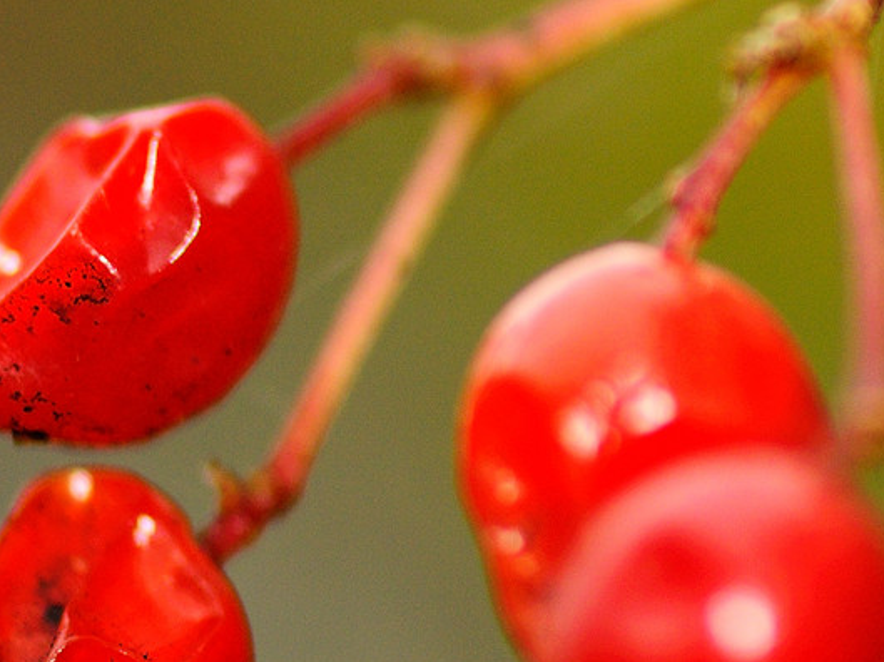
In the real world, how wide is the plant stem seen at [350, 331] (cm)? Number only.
0.1
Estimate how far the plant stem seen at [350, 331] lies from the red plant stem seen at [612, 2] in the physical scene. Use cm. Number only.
1.1
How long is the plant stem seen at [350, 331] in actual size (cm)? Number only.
1.3
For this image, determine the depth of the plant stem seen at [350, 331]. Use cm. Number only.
4.7
